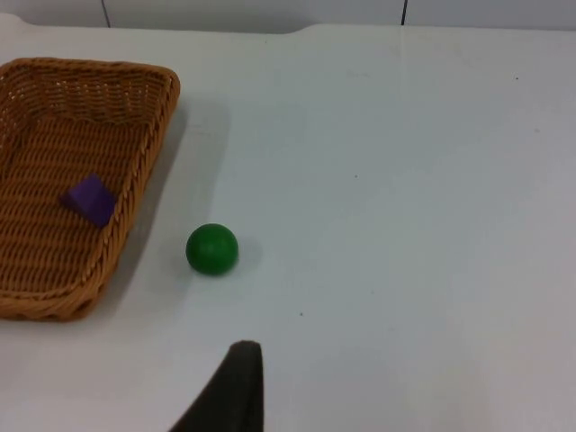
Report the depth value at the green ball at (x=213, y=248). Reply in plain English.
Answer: The camera is 444mm from the green ball at (x=213, y=248).
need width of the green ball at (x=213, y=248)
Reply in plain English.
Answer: Roughly 43mm.
